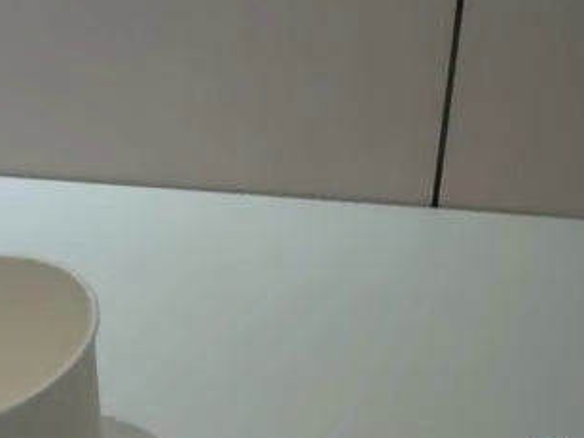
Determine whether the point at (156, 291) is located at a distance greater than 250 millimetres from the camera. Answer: Yes.
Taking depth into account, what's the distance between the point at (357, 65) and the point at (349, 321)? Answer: 165 millimetres.
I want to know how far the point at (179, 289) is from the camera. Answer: 470 millimetres.
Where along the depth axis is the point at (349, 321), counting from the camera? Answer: 447 millimetres.
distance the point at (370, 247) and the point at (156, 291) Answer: 143 millimetres.
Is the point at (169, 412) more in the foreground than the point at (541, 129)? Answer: Yes.
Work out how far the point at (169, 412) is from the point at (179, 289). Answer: 96 millimetres.
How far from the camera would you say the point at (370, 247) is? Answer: 501 millimetres.
